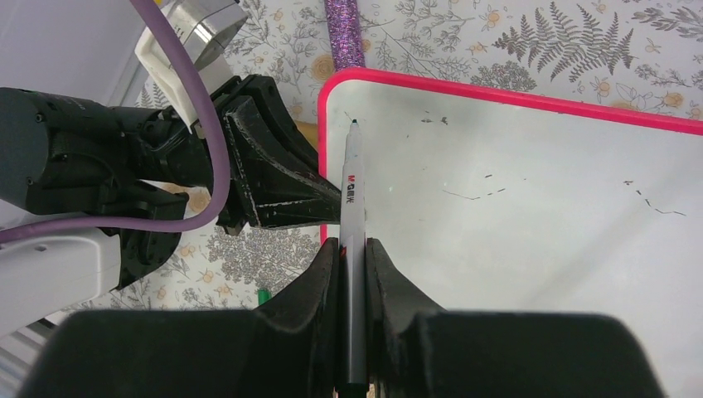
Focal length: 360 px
depth from camera for point (46, 179)
[1] 192 mm [2] 316 mm
Answer: [1] 192 mm
I want the one farther from the camera, point (216, 271) or point (70, 125).
[1] point (216, 271) [2] point (70, 125)
Answer: [1] point (216, 271)
Find the depth of point (478, 292).
[1] 299 mm [2] 433 mm [3] 627 mm [4] 907 mm
Answer: [1] 299 mm
What's the distance to point (686, 109) from the camera position?
[1] 84 mm [2] 864 mm [3] 398 mm [4] 183 mm
Answer: [3] 398 mm
What's the range from the camera to point (576, 339)?
[1] 33 mm [2] 16 mm [3] 69 mm
Answer: [1] 33 mm
How far away does point (407, 230) sit from the point where this was shot?
[1] 130 mm [2] 283 mm [3] 60 mm
Answer: [2] 283 mm
What's the spatial distance between point (407, 230) and point (216, 271)?
[1] 131 mm [2] 287 mm [3] 193 mm
Answer: [2] 287 mm
